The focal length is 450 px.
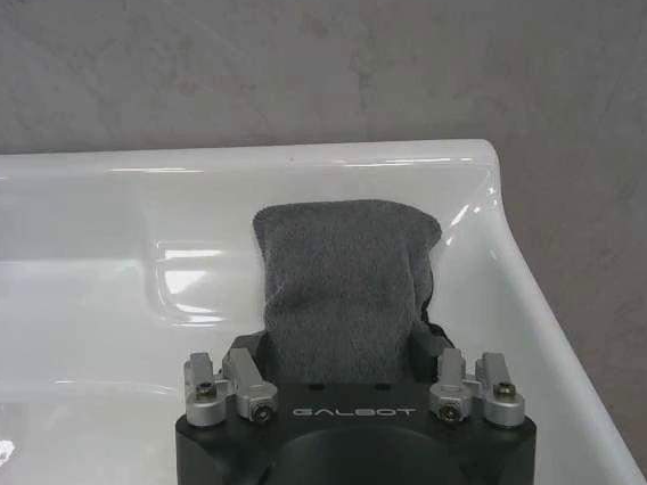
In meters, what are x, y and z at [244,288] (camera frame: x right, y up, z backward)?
(-0.048, -0.028, -0.265)

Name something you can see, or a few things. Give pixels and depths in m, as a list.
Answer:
- towel (346, 262): 0.203 m

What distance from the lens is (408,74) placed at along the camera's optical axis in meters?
0.251

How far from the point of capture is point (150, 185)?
25.5cm

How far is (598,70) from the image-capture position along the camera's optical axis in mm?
256

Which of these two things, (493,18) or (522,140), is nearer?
(493,18)

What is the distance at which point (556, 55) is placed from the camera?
24.9cm

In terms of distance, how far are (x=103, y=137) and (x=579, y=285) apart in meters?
0.384

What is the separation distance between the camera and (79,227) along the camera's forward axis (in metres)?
0.264

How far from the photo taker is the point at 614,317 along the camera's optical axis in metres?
0.415

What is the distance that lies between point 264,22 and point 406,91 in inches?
3.44

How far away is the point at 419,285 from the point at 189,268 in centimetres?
13.6

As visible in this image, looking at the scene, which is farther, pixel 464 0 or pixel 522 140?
pixel 522 140

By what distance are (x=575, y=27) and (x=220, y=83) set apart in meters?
0.196

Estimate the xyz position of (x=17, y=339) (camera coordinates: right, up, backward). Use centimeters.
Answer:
(-17.4, -5.5, -24.7)

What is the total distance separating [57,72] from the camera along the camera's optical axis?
0.238 metres

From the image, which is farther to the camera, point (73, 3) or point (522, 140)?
point (522, 140)

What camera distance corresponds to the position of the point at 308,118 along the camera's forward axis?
265 mm
